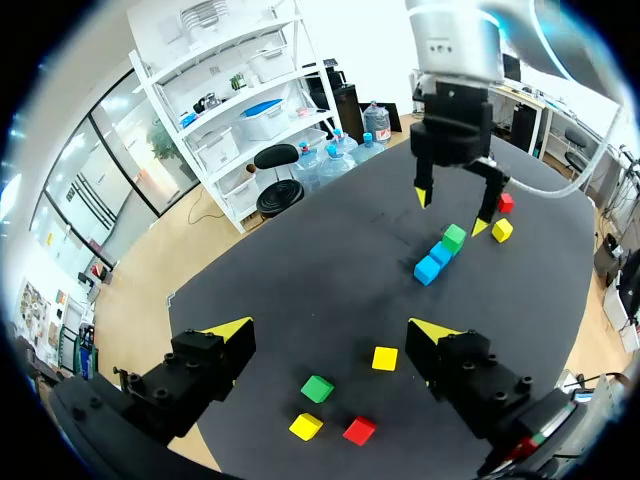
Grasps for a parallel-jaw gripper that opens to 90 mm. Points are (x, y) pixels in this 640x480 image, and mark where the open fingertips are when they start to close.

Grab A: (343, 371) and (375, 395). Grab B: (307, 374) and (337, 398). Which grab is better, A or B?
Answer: B

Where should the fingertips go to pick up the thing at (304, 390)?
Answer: [[306, 378], [334, 399]]

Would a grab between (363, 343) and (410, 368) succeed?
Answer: Yes

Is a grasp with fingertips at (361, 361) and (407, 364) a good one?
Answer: Yes

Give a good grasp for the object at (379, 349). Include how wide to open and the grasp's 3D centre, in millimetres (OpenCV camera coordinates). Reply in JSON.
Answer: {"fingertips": [[367, 358], [402, 361]], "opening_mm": 50, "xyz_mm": [76, 161, 254]}

